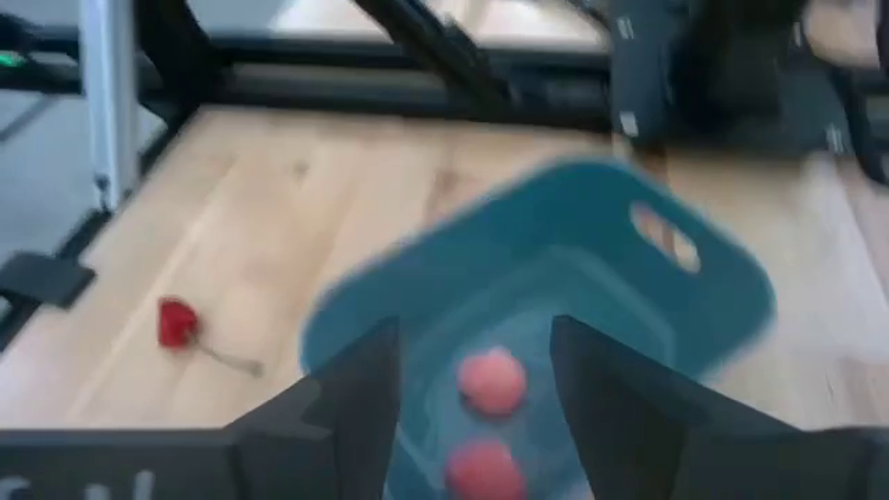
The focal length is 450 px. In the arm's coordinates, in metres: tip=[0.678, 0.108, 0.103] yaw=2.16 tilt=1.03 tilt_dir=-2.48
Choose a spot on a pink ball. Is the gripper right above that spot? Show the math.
Pink ball: pixel (492, 382)
Going straight down, the gripper lands at: (492, 437)
Gap right in the picture ≈ 0.001 m
Gap up in the picture ≈ 0.022 m
Picture right, in the arm's axes = (cos(yaw), sin(yaw)) = (cos(2.16), sin(2.16)) = (-0.556, 0.831)
Picture up, in the arm's axes = (-sin(yaw), cos(yaw)) = (-0.831, -0.556)
Move = gap right · picture right + gap up · picture up = 0.001 · (-0.556, 0.831) + 0.022 · (-0.831, -0.556) = (-0.019, -0.011) m
Target = tip + move = (0.678, 0.108) + (-0.019, -0.011) = (0.659, 0.097) m
Distance to move = √((-0.019)² + (-0.011)²) = 0.022 m
Lined up (within 0.02 m)? 0.022 ≥ 0.02, so no
